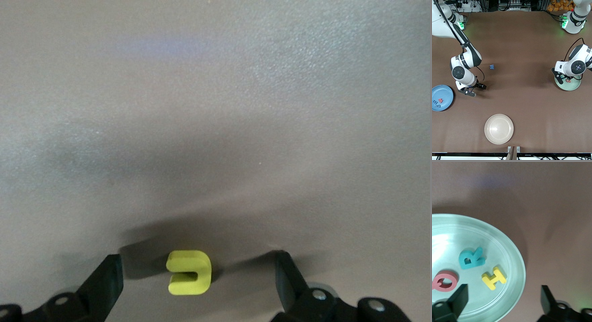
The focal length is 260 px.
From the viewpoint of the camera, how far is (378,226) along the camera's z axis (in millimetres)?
138

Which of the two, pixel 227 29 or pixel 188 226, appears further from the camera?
pixel 188 226

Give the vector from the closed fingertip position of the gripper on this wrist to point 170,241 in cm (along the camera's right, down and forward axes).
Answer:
(-1.4, -1.5, -2.0)

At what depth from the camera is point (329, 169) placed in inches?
5.23

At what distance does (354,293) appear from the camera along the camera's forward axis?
14.7cm

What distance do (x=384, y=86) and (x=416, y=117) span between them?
0.02m

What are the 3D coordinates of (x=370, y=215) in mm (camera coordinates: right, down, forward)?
(82, 28, 137)

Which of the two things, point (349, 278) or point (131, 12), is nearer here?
point (131, 12)

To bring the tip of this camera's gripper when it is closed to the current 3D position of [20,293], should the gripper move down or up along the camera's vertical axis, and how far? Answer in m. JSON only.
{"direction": "down", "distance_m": 0.019}

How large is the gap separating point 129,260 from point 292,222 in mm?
94

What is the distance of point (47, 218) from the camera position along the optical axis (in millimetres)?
143

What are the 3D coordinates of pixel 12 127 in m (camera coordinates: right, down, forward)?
(-0.106, -0.018, 0.133)

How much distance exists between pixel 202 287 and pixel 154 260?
0.101 feet

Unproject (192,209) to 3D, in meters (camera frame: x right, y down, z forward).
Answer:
(-0.013, 0.026, 0.140)

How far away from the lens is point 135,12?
0.393 ft

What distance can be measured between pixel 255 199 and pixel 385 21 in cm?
10.4

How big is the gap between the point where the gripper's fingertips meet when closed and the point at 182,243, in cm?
2.6

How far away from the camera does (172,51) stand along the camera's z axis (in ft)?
0.40

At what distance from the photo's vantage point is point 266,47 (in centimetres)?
12.2

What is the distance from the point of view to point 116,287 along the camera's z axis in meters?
0.14

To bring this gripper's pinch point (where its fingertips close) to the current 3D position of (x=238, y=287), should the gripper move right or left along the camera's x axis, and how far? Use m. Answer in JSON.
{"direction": "right", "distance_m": 0.024}

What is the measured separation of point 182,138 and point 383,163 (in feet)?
0.34

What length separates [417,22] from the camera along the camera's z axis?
118 mm

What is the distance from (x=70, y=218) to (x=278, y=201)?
0.374 ft

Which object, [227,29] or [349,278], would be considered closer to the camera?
[227,29]
